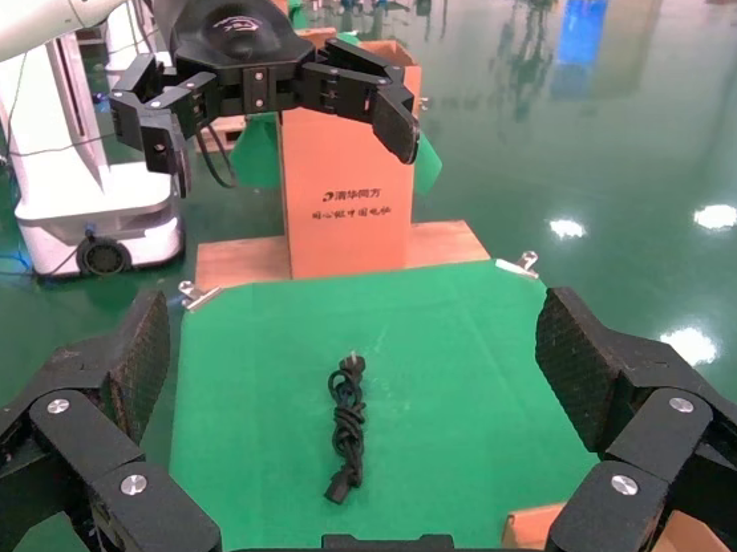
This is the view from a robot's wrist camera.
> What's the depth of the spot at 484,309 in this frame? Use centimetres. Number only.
89.9
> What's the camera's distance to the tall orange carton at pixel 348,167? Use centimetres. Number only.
86.6
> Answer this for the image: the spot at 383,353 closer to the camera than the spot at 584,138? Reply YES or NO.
YES
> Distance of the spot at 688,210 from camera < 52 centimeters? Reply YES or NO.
NO
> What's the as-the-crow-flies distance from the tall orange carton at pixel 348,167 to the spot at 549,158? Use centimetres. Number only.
72.0
